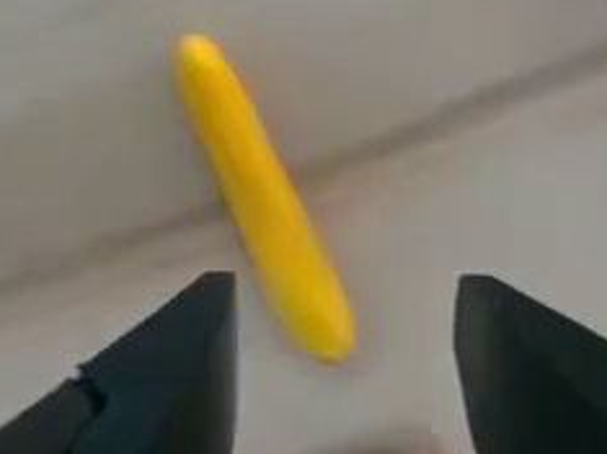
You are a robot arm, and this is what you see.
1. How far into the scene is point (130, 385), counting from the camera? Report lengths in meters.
Around 0.073m.
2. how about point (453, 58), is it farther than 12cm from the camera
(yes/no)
Yes.
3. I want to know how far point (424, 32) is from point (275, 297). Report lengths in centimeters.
My estimate is 6.1cm.
